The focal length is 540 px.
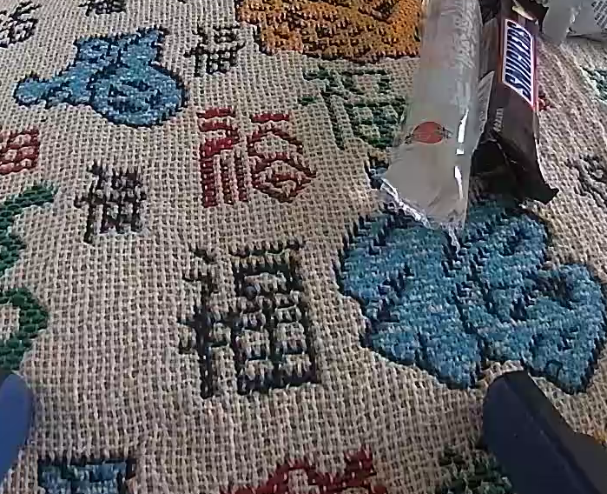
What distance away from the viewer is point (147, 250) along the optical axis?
0.130 metres

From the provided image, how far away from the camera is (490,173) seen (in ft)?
0.492

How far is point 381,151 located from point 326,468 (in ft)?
0.299

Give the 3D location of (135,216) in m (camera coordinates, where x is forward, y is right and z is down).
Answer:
(0.135, -0.044, -0.008)

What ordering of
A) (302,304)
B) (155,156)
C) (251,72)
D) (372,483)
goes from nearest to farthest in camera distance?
(372,483) → (302,304) → (155,156) → (251,72)

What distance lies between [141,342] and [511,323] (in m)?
0.089

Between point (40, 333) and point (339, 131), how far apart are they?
101 mm

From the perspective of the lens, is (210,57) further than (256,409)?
Yes

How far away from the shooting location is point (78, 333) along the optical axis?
115 mm

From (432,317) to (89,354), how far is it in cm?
8.0

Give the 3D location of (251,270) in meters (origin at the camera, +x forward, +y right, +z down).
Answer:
(0.129, -0.013, 0.006)

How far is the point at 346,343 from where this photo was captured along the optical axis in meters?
0.121

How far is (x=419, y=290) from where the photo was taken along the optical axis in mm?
130

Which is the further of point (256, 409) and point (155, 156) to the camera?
point (155, 156)

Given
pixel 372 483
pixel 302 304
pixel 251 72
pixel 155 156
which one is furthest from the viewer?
pixel 251 72

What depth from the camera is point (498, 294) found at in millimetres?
130

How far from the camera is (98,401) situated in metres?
0.107

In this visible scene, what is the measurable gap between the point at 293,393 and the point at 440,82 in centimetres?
9.5

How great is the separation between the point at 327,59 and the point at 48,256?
0.113m

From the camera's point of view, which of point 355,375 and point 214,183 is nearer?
point 355,375

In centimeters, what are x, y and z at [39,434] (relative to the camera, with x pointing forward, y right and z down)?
(10.1, -5.6, 4.2)

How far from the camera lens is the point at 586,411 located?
11.3 centimetres

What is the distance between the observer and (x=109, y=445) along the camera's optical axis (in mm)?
102
